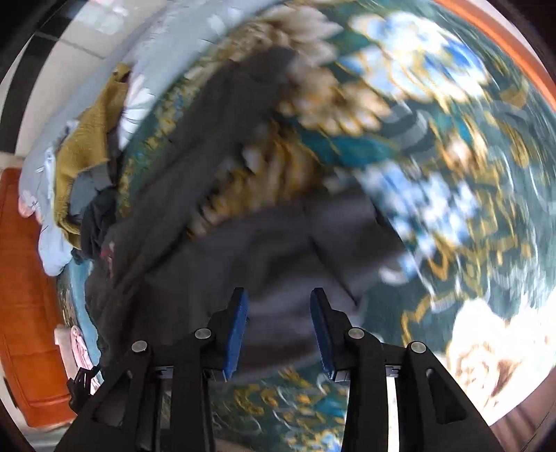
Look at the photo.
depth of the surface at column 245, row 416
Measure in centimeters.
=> 20.8 centimeters
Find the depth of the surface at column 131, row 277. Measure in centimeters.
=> 24.3 centimeters
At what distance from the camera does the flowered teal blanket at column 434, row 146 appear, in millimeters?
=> 138 millimeters
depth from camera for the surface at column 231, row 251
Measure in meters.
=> 0.206 meters
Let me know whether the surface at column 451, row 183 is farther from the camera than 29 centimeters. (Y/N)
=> N
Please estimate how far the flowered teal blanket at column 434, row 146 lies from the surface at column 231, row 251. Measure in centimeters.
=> 21.6 centimeters
